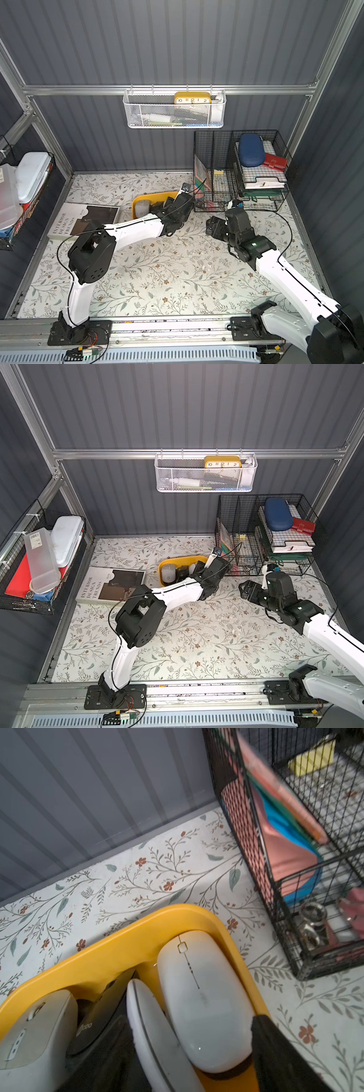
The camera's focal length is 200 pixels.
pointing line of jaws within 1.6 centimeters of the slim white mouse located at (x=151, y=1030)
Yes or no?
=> no
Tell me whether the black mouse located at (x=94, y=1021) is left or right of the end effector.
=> left
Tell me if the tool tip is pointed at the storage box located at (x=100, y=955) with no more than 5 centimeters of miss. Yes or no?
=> no
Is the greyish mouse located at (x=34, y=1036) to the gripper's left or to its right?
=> left
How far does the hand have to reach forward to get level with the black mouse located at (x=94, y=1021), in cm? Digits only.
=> 4.8
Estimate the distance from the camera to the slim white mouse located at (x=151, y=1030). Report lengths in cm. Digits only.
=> 12.4
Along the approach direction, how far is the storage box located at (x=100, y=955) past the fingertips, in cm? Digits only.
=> 9.5
